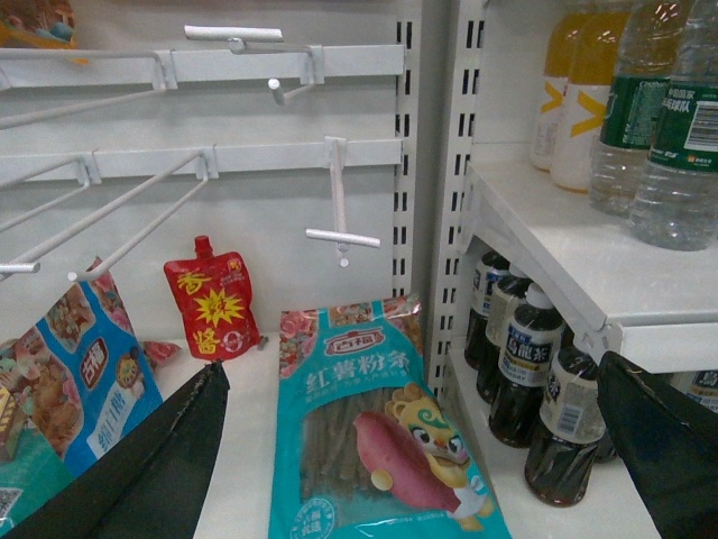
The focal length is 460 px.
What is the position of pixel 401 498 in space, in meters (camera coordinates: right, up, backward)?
(0.029, -0.186, -0.383)

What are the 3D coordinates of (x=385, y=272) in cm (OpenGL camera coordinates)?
(2.6, 1.3, -64.4)

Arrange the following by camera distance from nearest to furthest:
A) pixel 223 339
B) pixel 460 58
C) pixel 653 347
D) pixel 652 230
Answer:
pixel 653 347
pixel 652 230
pixel 460 58
pixel 223 339

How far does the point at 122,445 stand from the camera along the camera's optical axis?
0.237ft

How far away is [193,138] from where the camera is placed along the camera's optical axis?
1.690ft

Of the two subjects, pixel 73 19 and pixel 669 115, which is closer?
pixel 669 115

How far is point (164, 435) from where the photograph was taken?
7.4 centimetres

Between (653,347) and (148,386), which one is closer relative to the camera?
(653,347)

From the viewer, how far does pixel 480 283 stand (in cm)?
60.4

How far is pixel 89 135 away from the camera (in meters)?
0.501

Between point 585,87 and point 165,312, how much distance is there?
0.576 m

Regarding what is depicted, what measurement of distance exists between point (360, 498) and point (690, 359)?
0.272 metres

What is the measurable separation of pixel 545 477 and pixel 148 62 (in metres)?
0.589

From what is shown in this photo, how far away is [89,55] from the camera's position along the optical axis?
427 mm

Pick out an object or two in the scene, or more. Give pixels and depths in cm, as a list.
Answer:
- teal snack bag [376,432]: 43.4 cm

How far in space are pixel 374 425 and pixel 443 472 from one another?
0.259ft

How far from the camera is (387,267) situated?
641 mm

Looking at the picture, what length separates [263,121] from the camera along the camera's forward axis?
51.5cm
